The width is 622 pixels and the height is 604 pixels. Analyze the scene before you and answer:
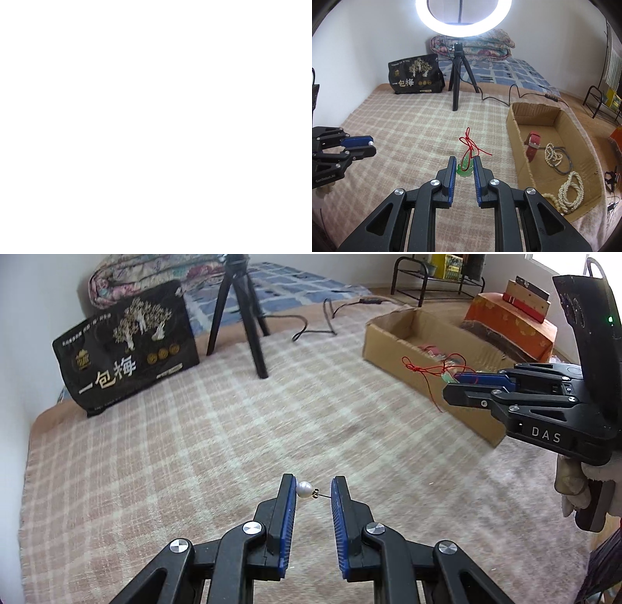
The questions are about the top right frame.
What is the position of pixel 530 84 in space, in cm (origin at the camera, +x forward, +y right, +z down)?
(53.5, 34.9, -23.8)

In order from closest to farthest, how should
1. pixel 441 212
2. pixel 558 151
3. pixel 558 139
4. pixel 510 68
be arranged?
pixel 441 212
pixel 558 151
pixel 558 139
pixel 510 68

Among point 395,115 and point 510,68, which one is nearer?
point 395,115

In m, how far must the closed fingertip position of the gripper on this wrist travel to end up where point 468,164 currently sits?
0.013

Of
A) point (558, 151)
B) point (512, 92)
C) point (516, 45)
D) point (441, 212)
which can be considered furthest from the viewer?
point (516, 45)

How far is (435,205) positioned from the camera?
66mm

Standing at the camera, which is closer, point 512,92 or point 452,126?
point 452,126

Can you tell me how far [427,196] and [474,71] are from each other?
71.6cm

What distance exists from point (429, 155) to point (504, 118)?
0.706 ft

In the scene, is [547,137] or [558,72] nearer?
[547,137]

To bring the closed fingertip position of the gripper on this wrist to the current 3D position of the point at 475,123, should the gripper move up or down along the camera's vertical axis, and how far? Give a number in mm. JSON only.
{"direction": "up", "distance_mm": 51}

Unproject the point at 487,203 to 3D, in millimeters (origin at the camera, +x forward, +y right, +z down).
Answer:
(66, 15, 48)

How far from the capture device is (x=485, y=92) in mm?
413

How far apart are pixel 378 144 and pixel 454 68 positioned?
0.961ft

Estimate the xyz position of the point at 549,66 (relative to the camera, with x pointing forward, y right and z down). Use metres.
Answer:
(1.115, 1.114, -0.817)

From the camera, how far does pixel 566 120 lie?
22.3 cm

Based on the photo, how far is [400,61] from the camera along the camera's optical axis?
361mm

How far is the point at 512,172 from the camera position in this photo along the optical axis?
0.195m

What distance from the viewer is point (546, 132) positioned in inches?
10.19

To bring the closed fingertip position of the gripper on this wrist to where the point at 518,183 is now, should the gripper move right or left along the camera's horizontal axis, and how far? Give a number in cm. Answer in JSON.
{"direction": "right", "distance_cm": 9.1}

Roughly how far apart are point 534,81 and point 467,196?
2.396 feet

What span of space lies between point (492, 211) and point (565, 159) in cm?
20.3

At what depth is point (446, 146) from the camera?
24.4 cm

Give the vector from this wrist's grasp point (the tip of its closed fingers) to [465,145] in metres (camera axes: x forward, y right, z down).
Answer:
(0.118, 0.000, -0.002)

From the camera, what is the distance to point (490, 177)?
8.5cm

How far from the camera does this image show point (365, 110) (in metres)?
0.366

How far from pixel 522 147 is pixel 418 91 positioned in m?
0.406
